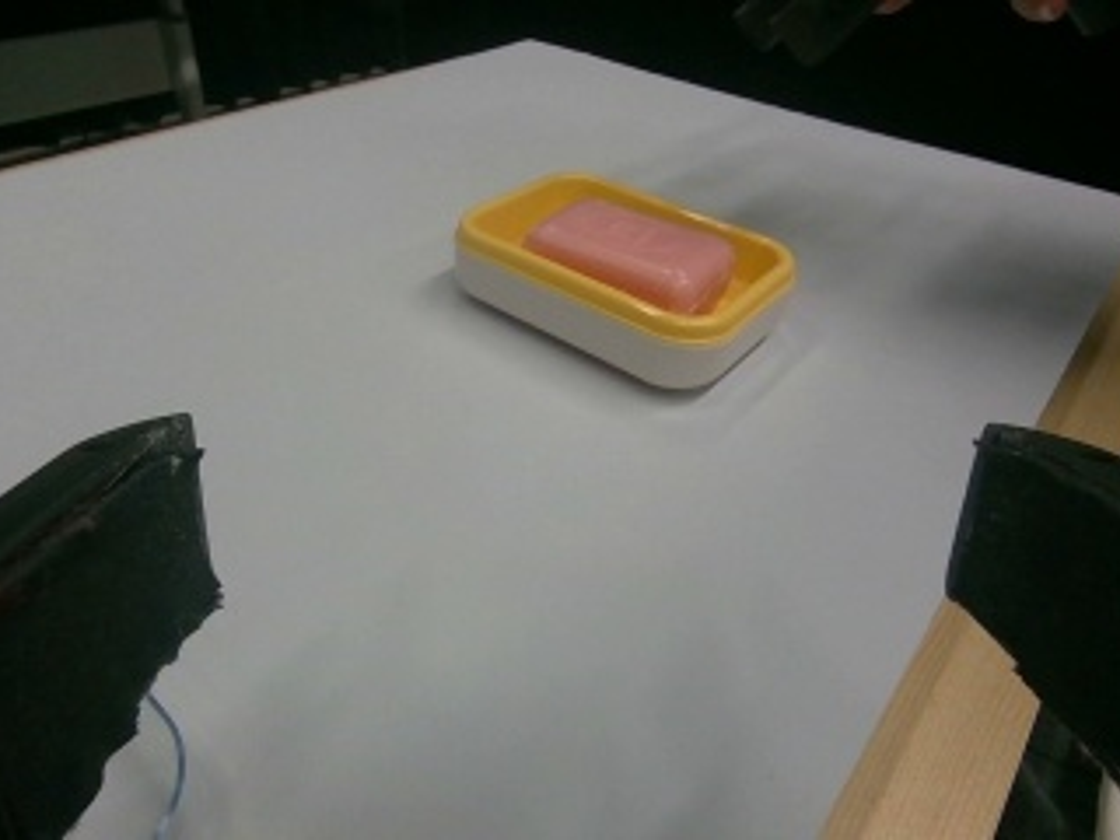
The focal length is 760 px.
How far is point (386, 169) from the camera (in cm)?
45.5
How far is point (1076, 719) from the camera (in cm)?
7.4
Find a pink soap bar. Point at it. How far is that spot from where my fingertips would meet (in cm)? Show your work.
Where the fingertips would meet: pixel (576, 464), depth ≈ 11.2 cm
Pink soap bar: pixel (663, 260), depth ≈ 29.3 cm
Forward = object depth - fingertip depth = 29.3 - 11.2 = 18.1 cm
Right of the fingertips ≈ 5.1 cm
Down from the fingertips ≈ -6.8 cm
Distance = √(forward² + right² + down²) = √(18.1² + 5.1² + (-6.8)²) = 20.0 cm
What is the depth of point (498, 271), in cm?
30.8
